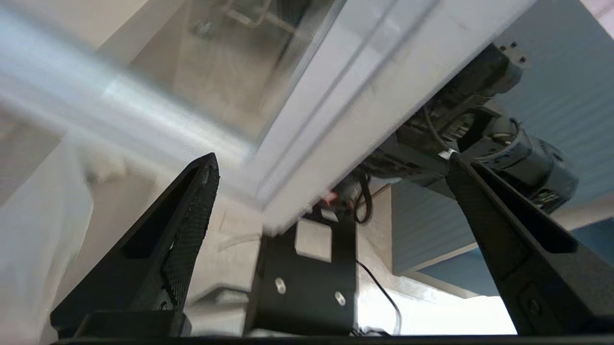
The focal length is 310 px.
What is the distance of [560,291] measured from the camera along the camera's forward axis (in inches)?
2.74

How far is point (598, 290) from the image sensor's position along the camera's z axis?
6.7 centimetres

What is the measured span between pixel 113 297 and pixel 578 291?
10.0 centimetres

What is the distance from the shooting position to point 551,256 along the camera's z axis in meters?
0.07

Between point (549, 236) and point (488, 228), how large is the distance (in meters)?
0.02

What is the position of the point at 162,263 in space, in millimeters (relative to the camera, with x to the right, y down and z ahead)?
(-36, 22, 78)

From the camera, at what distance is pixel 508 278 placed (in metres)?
0.09

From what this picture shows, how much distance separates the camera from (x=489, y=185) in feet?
0.35

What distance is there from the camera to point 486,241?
0.10 metres

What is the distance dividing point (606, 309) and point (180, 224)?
10.2 cm

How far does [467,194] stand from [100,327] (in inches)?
4.54

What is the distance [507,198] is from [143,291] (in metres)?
0.11

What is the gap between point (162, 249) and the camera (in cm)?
7.9

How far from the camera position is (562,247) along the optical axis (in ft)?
0.27

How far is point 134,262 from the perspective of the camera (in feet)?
0.24

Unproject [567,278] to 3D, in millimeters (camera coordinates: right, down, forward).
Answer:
(59, 23, 69)

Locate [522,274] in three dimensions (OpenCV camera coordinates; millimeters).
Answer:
(58, 27, 83)
